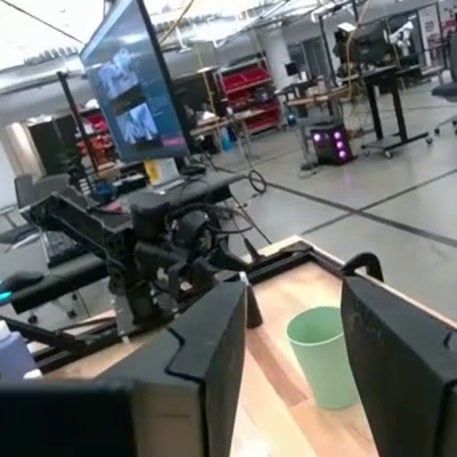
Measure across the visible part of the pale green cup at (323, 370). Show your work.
Actual span: about 12.2 cm
Edges: (311, 310), (331, 408)
Span in the image = sqrt((331 - 311)^2 + (408 - 310)^2) = 100 px
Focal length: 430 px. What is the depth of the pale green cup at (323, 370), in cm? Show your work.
Depth = focal length * actual span / span in the image = 430 * 12.2 / 100 = 52.5 cm
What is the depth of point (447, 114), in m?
5.637
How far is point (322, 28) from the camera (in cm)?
553.9
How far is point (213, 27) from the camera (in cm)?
545.3
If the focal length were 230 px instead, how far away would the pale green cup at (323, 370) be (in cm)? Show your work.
Depth = focal length * actual span / span in the image = 230 * 12.2 / 100 = 28.1 cm
